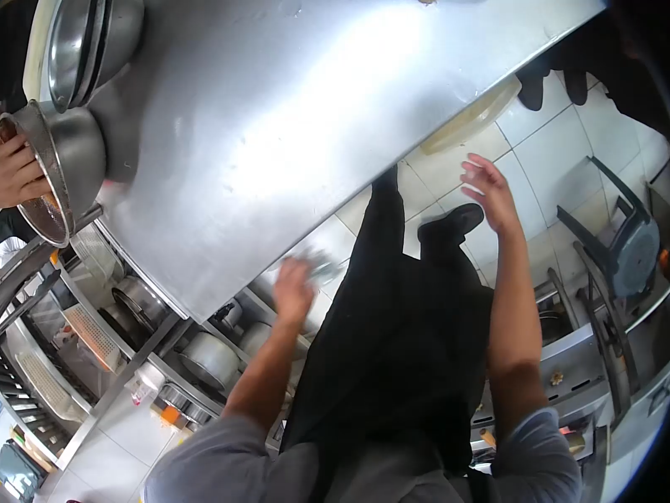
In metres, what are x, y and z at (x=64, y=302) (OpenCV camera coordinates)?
(-1.108, 0.207, 0.601)

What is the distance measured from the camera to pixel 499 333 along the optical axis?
1.111 ft

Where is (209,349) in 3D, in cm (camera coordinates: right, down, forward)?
(-55.3, 44.3, 99.9)

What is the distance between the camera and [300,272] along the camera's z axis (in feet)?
1.638

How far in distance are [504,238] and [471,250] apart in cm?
104.7

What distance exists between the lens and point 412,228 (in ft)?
3.439

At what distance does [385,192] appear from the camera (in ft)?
2.768

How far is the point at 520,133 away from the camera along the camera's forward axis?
0.700 meters

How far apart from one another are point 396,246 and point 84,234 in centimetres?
138.3

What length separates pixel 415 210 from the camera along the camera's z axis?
101.7cm

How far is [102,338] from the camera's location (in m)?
0.652

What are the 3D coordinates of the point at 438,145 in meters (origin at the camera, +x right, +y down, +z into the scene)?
(0.250, -0.247, 0.539)

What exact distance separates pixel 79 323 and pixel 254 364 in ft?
2.805

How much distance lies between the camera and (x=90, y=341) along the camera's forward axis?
0.591 metres

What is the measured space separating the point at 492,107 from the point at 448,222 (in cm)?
55.4

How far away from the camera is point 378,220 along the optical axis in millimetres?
812
